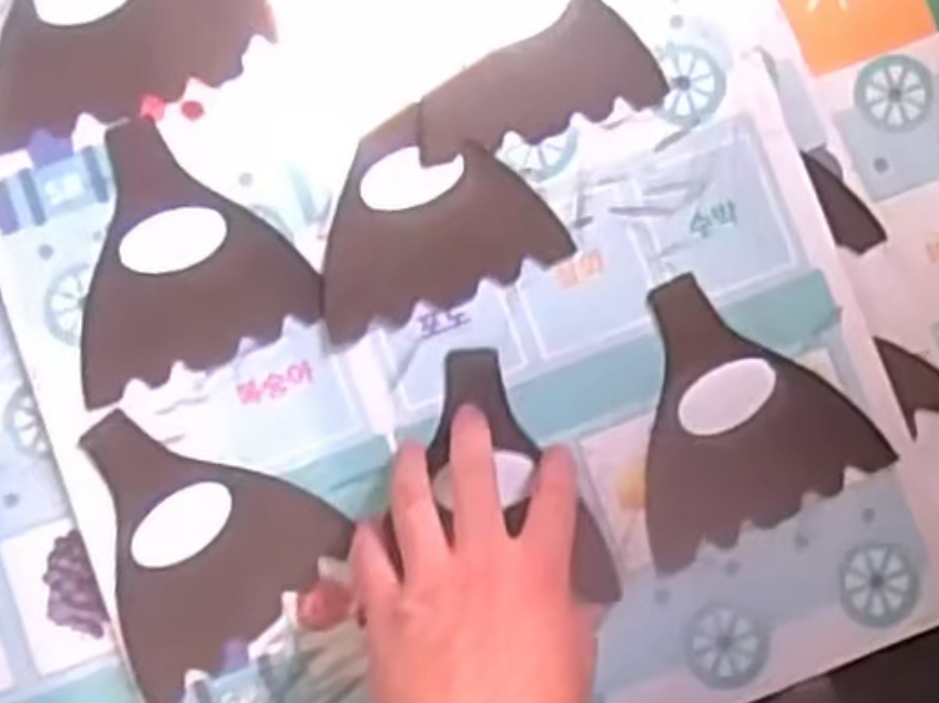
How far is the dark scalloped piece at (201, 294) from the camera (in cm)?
59.0
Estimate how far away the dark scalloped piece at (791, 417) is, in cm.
59.0
